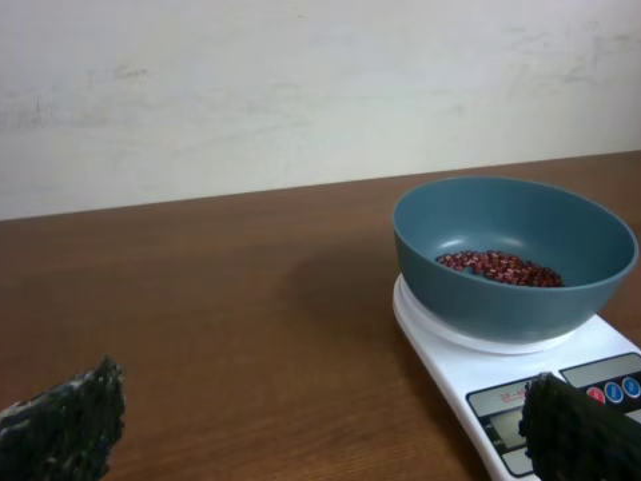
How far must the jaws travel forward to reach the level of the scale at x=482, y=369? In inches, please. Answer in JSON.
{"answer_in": 6.3}

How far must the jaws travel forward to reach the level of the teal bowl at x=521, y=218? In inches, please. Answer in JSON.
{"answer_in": 11.1}

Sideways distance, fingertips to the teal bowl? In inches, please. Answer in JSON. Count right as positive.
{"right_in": 6.7}

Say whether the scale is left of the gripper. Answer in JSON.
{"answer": false}

